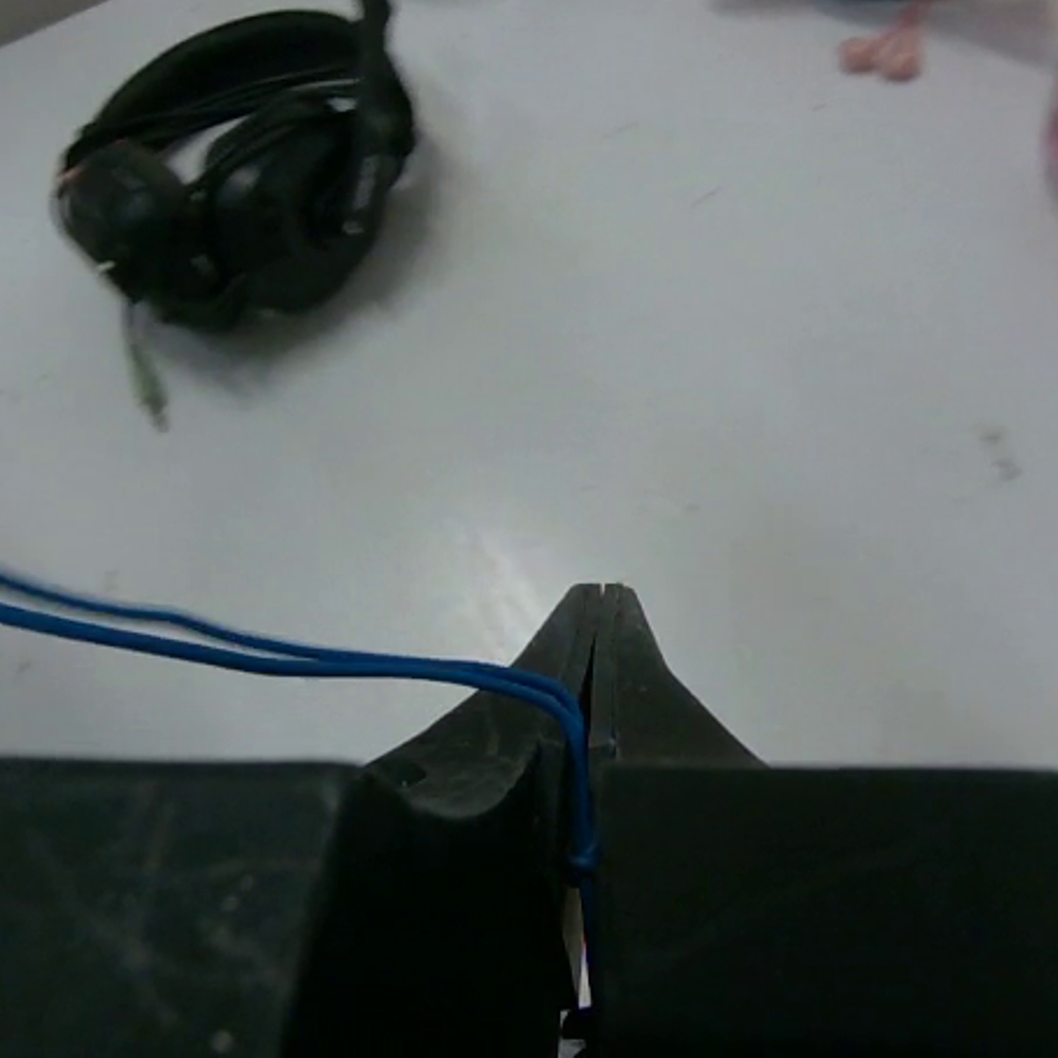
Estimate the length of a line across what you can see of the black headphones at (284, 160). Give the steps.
Physical size ≈ 14.9 cm
Edges: (65, 230), (413, 120)
Apparent size = √((413 − 65)² + (230 − 120)²) = 365 px
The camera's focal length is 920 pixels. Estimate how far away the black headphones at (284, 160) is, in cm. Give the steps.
Depth = focal length × physical size / apparent size = 920 × 14.9 / 365 = 37.6 cm
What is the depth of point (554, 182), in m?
0.427
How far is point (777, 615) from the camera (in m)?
0.310
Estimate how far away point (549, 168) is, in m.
0.432
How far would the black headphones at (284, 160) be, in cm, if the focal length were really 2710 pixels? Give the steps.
Depth = focal length × physical size / apparent size = 2710 × 14.9 / 365 = 110.6 cm
